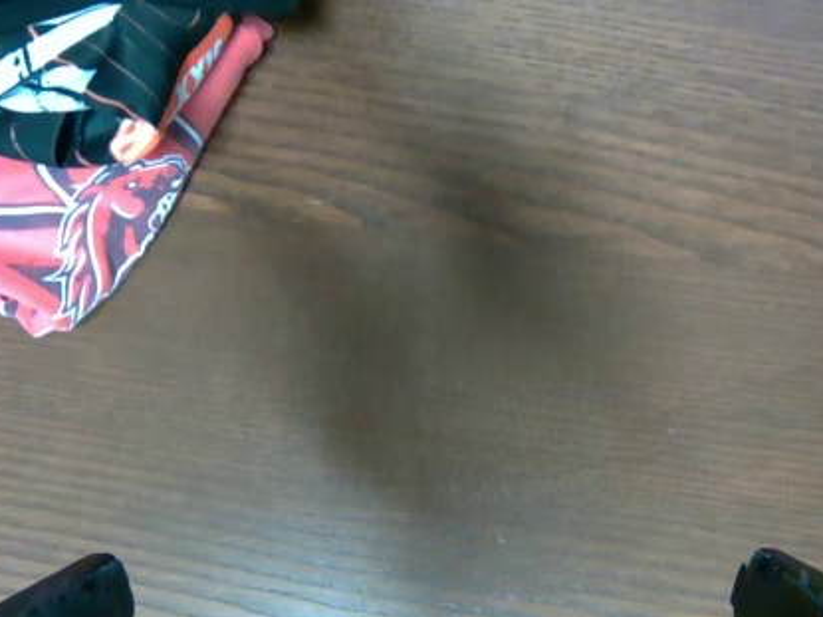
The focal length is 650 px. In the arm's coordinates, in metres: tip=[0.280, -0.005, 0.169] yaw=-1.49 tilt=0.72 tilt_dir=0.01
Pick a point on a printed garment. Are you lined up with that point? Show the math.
Printed garment: pixel (30, 235)
Spot straight below the gripper: (405, 552)
Offset right in the picture ≈ -0.160 m
Offset up in the picture ≈ 0.127 m
Picture right, in the arm's axes = (cos(yaw), sin(yaw)) = (cos(-1.49), sin(-1.49)) = (0.081, -0.997)
Picture up, in the arm's axes = (-sin(yaw), cos(yaw)) = (0.997, 0.081)
Move = offset right × picture right + offset up × picture up = -0.160 × (0.081, -0.997) + 0.127 × (0.997, 0.081) = (0.114, 0.170) m
Target = tip + move = (0.280, -0.005) + (0.114, 0.170) = (0.394, 0.165) m
Length of the move = √(0.114² + 0.170²) = 0.205 m
Lined up (within 0.02 m)? 0.205 ≥ 0.02, so no
